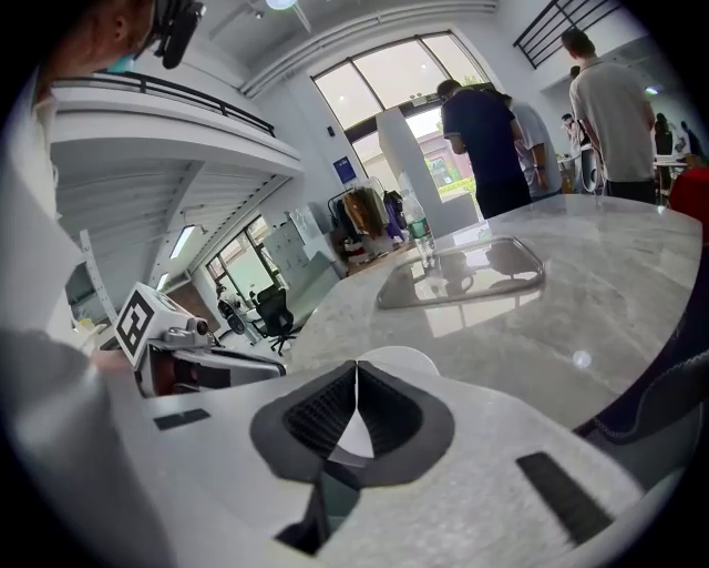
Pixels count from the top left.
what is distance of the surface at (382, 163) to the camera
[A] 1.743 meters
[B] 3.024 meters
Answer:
B
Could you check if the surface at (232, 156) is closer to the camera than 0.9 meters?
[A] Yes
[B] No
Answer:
B
